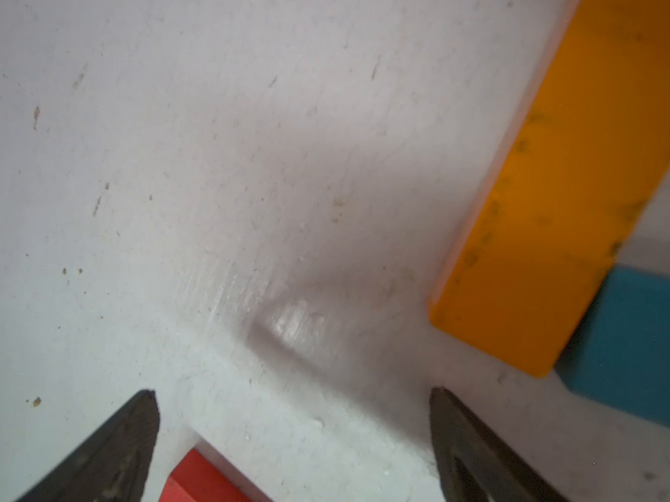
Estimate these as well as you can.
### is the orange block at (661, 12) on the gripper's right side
Yes

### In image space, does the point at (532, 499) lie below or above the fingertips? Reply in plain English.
In the picture, the point at (532, 499) is below the fingertips.

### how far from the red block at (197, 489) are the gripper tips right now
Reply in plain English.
Distance from the fingertips to the red block at (197, 489): 69 mm.

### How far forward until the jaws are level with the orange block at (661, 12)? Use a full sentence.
Ignoring sideways offset, the orange block at (661, 12) is ahead of the fingertips along the gripper's axis by 15 mm.

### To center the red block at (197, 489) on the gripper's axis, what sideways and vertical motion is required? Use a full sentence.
The in-plane displacement from the gripper axis to the red block at (197, 489) amounts to 42 mm to the left and 54 mm down.

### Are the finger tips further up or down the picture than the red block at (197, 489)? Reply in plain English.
In the picture, the finger tips appear further up.

